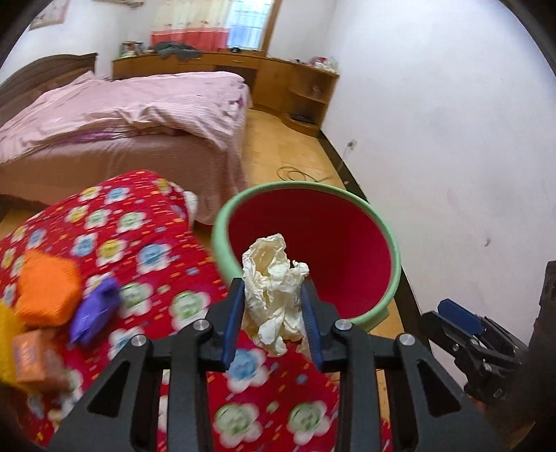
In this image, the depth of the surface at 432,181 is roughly 772 millimetres.
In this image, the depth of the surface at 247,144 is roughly 1757 millimetres.
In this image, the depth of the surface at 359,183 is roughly 1419 millimetres.
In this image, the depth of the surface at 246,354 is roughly 160 millimetres.
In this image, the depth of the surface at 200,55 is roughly 2010 millimetres.
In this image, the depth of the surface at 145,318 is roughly 158 millimetres.
